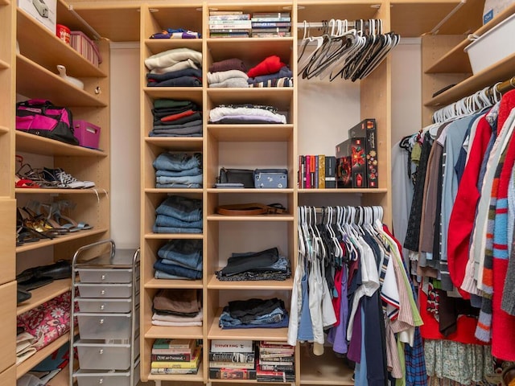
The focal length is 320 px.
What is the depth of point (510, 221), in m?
0.999
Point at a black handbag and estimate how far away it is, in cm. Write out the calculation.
Position in the image: (236, 176)
Edge pixels: (220, 174), (253, 178)
Apparent size = sqrt((253 - 220)^2 + (178 - 174)^2) = 33 px
Real size ≈ 17.3 cm
Distance from the camera = focal length * real size / apparent size = 320 * 17.3 / 33 = 167.8 cm
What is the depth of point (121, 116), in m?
1.794
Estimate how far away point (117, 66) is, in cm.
178.8
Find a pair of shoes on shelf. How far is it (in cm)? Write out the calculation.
Position in the image: (66, 179)
Edge pixels: (44, 171), (92, 186)
Apparent size = sqrt((92 - 44)^2 + (186 - 171)^2) = 50 px
Real size ≈ 24.5 cm
Distance from the camera = focal length * real size / apparent size = 320 * 24.5 / 50 = 156.8 cm
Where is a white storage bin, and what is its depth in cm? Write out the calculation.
Position in the image: (105, 354)
Edge pixels: (79, 354), (138, 353)
Apparent size = sqrt((138 - 79)^2 + (354 - 353)^2) = 59 px
Real size ≈ 26.6 cm
Distance from the camera = focal length * real size / apparent size = 320 * 26.6 / 59 = 144.3 cm
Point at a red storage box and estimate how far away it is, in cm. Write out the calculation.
Position in the image: (85, 47)
Edge pixels: (71, 32), (100, 63)
Apparent size = sqrt((100 - 71)^2 + (63 - 32)^2) = 42 px
Real size ≈ 21.3 cm
Distance from the camera = focal length * real size / apparent size = 320 * 21.3 / 42 = 162.3 cm
